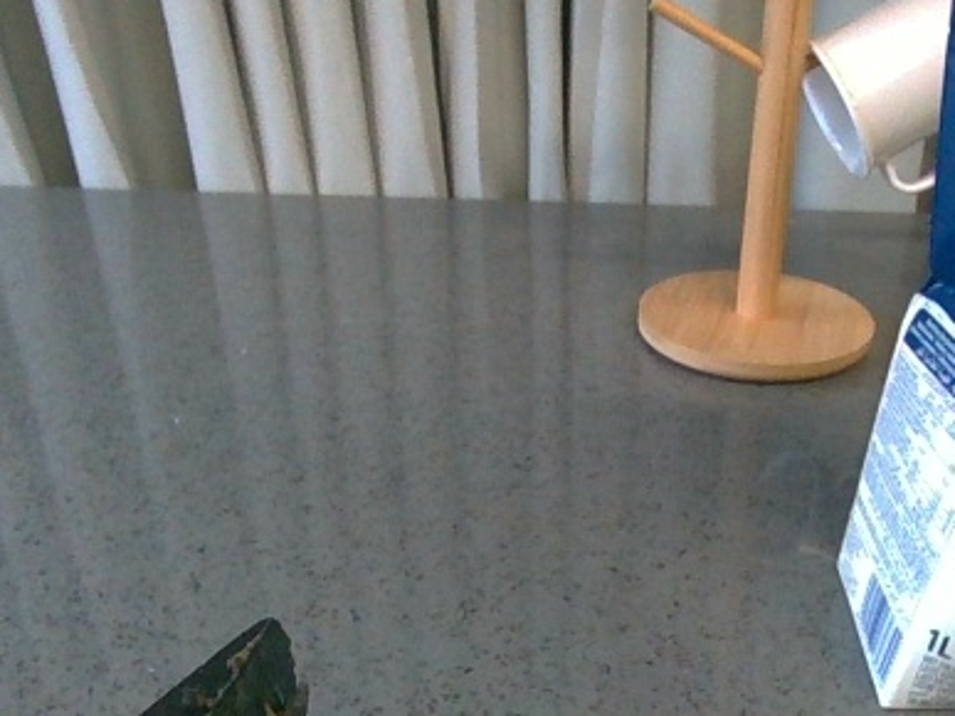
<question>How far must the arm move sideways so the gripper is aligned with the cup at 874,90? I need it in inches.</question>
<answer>4.6 in right</answer>
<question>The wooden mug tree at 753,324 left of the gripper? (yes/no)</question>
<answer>No</answer>
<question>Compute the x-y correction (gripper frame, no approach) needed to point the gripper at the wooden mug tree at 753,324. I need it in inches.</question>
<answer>2.9 in right; 5.7 in down</answer>
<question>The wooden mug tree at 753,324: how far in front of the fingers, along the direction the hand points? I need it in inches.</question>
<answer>15.9 in</answer>
